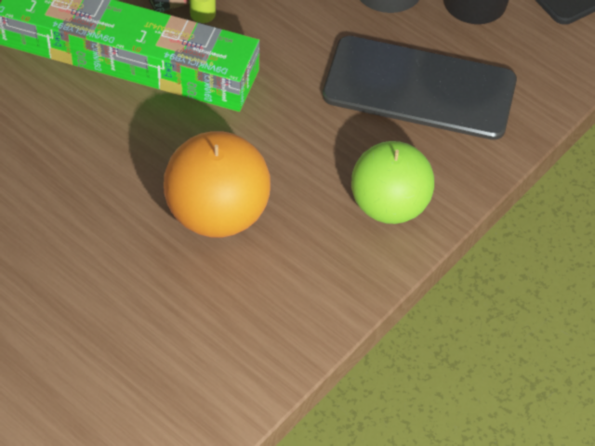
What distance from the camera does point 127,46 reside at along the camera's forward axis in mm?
1230

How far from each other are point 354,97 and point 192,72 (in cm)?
13.1

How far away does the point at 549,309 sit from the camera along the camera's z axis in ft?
6.311

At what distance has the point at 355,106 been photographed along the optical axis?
4.081 ft

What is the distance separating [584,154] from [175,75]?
95.6 cm

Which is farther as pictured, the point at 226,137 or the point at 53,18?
the point at 53,18

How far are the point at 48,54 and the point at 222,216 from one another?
0.792ft

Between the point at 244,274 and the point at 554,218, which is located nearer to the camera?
the point at 244,274

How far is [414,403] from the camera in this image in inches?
72.57

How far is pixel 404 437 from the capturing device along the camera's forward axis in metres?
1.818

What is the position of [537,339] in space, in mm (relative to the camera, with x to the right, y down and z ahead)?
(292, 142, 1899)

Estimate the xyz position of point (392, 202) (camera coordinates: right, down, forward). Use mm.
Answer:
(70, -15, 1148)

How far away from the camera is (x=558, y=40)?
1299 mm

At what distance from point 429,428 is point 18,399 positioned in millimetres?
820

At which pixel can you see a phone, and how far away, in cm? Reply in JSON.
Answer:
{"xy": [420, 87], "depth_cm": 125.5}

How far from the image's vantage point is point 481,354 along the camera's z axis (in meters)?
1.884

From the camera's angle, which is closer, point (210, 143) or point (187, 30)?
point (210, 143)

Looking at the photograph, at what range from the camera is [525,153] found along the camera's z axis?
1.230 m
